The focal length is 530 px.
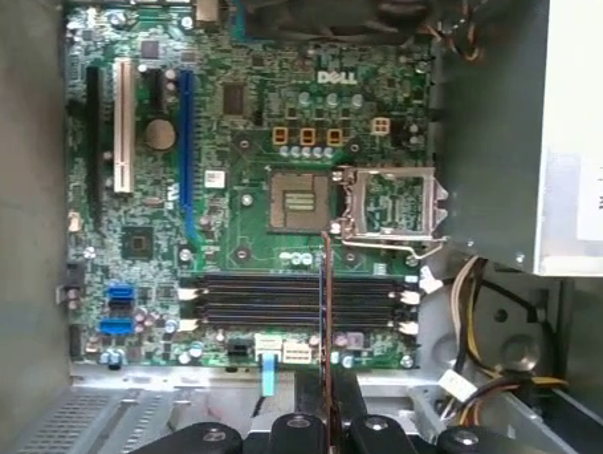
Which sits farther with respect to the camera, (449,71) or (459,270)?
(459,270)

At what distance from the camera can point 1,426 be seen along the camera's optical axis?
27.5 centimetres

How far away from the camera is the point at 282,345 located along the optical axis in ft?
1.19

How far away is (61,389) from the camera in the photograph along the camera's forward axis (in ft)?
1.16

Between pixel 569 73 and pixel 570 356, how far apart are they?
227 mm

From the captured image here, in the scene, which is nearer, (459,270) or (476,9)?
(476,9)

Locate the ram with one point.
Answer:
(326, 304)

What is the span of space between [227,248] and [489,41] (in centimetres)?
20.5

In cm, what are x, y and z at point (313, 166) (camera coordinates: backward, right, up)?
(-36.1, 0.8, 4.1)

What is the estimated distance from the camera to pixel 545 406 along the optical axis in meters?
0.32

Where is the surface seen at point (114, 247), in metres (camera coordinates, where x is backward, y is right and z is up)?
(-0.359, -0.129, -0.014)

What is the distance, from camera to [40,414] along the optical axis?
0.32 meters

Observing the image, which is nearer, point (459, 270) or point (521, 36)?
point (521, 36)

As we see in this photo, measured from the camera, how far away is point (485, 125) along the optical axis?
283mm

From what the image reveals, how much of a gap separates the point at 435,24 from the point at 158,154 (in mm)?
196

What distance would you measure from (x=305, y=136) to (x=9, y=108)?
0.18m

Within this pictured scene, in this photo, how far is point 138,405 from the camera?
0.34m

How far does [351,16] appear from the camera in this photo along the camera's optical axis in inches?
10.60
